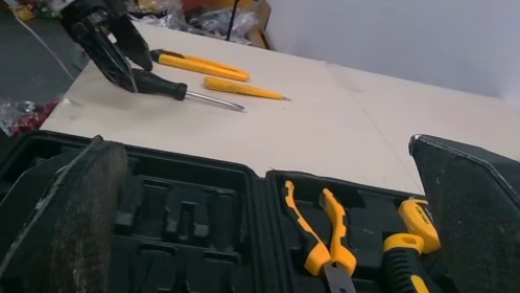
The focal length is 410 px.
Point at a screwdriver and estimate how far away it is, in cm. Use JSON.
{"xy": [150, 84], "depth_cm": 44.8}
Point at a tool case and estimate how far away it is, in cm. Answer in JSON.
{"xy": [178, 262], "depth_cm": 25.4}
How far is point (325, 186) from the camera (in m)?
0.354
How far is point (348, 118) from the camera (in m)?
0.562
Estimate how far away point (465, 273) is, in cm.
7.9
